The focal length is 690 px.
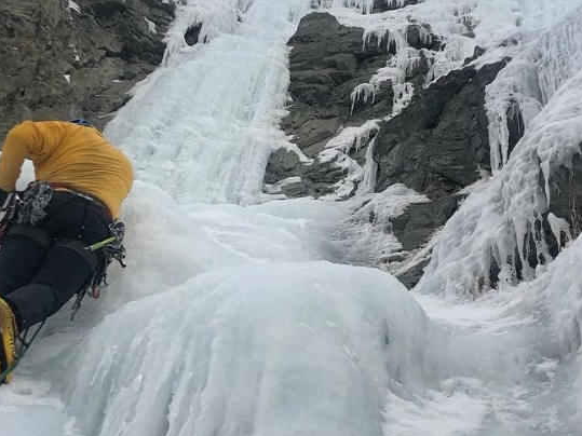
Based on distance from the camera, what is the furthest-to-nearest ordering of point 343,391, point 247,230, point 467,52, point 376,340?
point 467,52, point 247,230, point 376,340, point 343,391

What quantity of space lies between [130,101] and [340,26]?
8731 mm

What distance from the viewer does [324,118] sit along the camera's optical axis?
70.7 ft

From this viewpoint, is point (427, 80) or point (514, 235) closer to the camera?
point (514, 235)

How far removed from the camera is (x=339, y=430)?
323 cm

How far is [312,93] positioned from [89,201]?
61.6 feet

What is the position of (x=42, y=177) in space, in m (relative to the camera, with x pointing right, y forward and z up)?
(-1.66, 4.80, 0.27)

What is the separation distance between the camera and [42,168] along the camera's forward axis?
4834mm

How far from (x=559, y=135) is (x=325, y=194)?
9.46m

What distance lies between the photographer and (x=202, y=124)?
20.6 metres

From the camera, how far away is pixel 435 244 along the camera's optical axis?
33.7 ft

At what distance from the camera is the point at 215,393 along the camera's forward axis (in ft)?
10.7

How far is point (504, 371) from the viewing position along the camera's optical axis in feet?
15.8

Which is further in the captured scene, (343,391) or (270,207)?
(270,207)

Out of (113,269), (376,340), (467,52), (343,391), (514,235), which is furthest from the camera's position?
(467,52)

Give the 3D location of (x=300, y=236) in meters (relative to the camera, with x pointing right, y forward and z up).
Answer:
(0.18, 11.60, -0.32)

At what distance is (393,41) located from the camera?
945 inches

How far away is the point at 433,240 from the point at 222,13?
19.0m

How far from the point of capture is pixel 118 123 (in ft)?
67.0

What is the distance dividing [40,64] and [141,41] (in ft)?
14.8

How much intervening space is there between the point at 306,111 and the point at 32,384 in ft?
61.5

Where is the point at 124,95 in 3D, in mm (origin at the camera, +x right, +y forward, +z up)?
(-5184, 22223, 3865)

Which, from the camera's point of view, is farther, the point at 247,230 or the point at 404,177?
the point at 404,177
